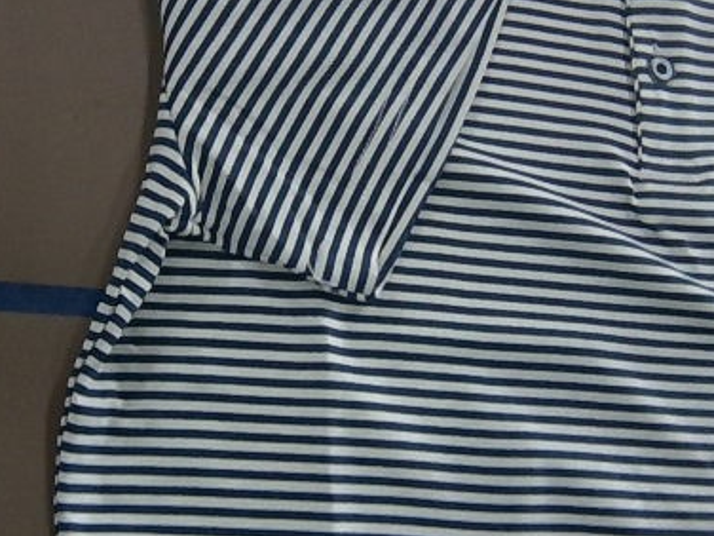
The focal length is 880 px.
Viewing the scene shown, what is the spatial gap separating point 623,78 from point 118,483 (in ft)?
0.783

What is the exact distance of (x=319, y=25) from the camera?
0.327 m

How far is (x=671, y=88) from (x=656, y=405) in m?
0.123

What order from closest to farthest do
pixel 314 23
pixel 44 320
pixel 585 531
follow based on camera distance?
pixel 44 320 → pixel 585 531 → pixel 314 23

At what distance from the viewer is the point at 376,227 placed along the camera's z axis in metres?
0.313

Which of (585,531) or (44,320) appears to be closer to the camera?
(44,320)

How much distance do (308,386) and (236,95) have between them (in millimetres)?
105

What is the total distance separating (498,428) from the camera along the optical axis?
12.07 inches

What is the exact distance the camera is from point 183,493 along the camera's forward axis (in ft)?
0.913

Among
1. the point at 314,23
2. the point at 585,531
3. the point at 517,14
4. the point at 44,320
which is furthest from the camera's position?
the point at 517,14

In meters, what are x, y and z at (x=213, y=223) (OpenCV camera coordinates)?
(-0.049, -0.015, 0.297)

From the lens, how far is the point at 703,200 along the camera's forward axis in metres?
0.343

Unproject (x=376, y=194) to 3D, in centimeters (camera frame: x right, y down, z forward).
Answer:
(0.7, -2.6, 31.5)

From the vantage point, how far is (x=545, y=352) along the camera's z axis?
316 mm

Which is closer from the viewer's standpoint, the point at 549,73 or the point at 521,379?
the point at 521,379

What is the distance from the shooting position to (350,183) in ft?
1.034

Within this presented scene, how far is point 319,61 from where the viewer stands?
12.72 inches

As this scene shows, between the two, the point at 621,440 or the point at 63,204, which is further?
the point at 621,440

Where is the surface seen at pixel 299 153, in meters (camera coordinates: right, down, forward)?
(-0.021, -0.041, 0.317)

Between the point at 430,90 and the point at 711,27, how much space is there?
0.124 metres

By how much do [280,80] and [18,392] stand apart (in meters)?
0.141

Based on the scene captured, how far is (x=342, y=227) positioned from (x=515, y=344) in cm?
7.3

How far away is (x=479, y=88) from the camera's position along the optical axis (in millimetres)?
336
